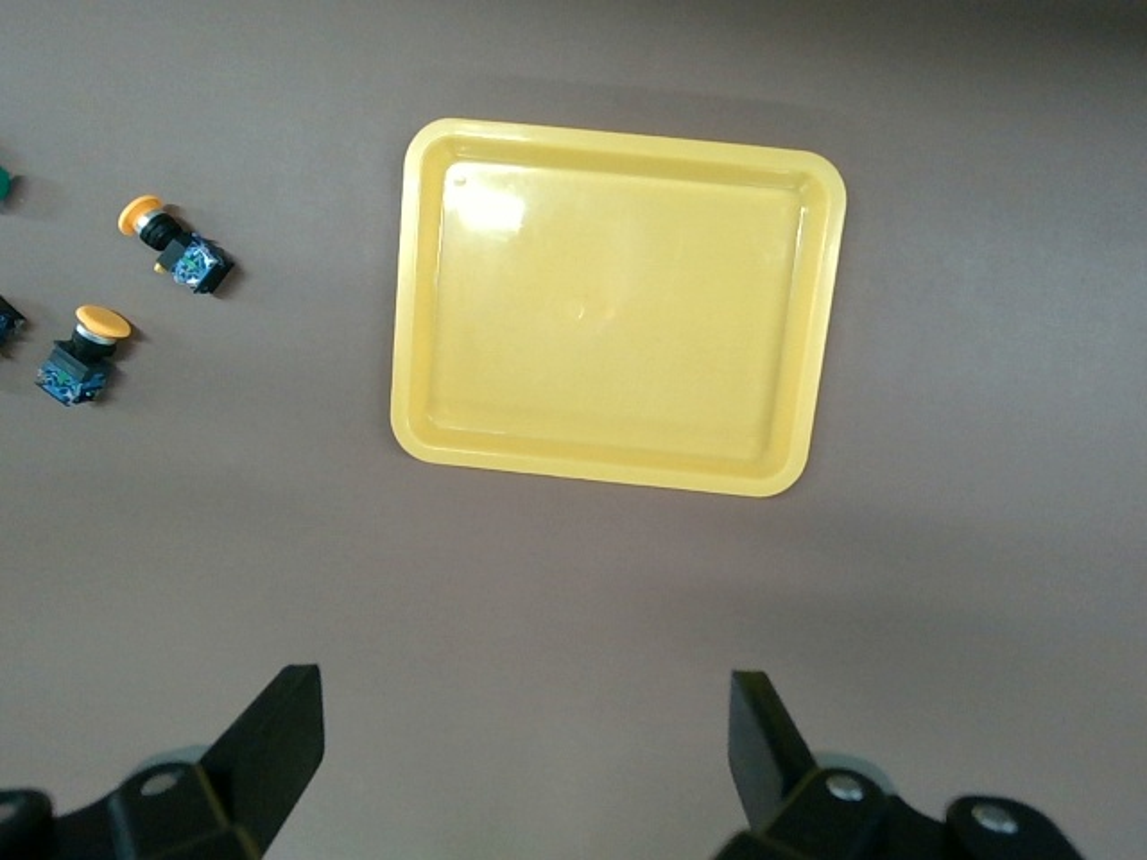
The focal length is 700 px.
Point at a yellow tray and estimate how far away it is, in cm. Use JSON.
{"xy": [608, 305], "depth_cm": 56.2}
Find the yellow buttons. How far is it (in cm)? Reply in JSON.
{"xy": [86, 350], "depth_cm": 55.9}
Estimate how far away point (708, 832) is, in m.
0.633
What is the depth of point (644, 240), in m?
0.553
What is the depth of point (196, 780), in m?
0.110
